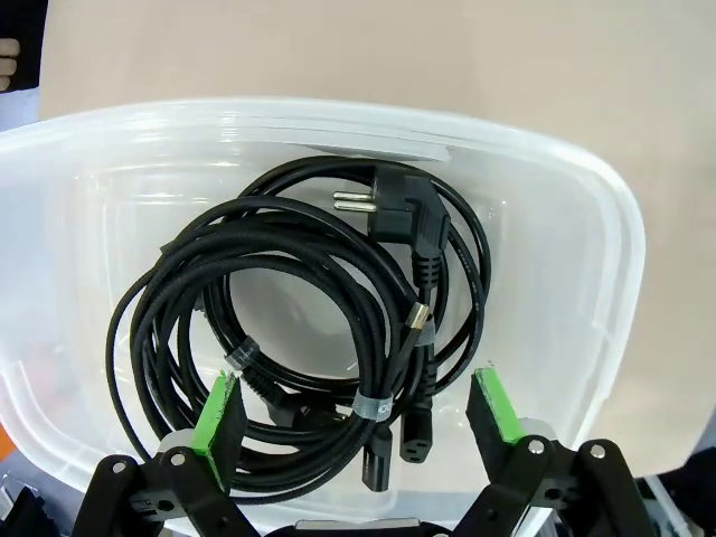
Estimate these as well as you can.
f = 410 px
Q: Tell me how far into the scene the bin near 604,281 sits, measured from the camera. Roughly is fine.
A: 13 cm
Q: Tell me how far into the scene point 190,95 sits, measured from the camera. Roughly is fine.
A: 22 cm
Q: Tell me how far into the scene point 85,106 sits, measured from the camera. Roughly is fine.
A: 23 cm
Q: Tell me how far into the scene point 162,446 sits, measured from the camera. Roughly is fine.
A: 10 cm
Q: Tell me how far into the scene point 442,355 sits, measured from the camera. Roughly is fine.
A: 24 cm
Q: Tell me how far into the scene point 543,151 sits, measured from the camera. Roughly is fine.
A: 12 cm
